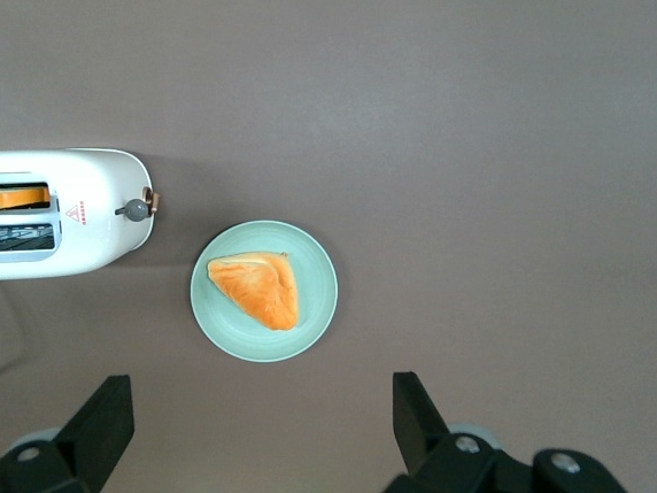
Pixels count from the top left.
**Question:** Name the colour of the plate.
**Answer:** pale green

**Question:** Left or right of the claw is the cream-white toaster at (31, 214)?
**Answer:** left

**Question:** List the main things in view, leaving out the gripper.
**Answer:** toaster, plate, pastry or bread

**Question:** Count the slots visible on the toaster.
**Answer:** two

